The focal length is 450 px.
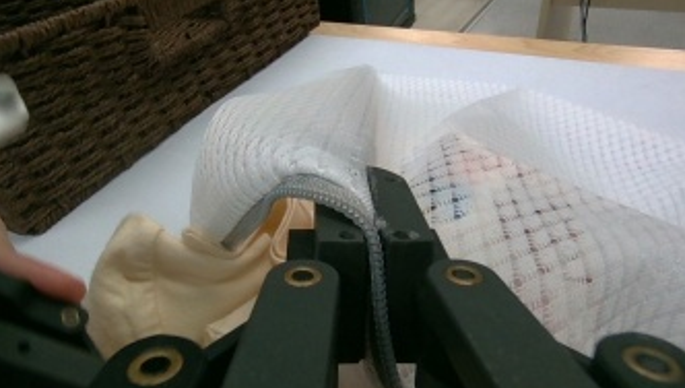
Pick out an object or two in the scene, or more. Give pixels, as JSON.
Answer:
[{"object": "white mesh laundry bag", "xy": [553, 201]}]

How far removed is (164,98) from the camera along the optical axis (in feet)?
1.17

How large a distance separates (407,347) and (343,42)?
17.23 inches

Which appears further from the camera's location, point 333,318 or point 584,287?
point 584,287

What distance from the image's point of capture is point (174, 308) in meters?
0.18

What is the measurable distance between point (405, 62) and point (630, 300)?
0.30 m

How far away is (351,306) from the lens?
82 millimetres

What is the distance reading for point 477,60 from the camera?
400 mm

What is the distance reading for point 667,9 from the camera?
3.834 ft

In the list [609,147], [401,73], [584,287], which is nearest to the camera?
[584,287]

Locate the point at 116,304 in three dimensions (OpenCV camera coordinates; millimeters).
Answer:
(-89, 44, 175)

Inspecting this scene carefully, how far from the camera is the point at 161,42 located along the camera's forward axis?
0.35m

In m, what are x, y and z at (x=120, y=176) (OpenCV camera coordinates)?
(-0.169, -0.013, 0.338)

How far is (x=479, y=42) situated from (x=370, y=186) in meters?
0.40

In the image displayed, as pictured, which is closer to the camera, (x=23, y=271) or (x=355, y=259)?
(x=355, y=259)

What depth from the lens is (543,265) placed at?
165 millimetres

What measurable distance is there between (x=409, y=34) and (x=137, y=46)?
0.28 meters

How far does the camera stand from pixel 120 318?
6.85 inches
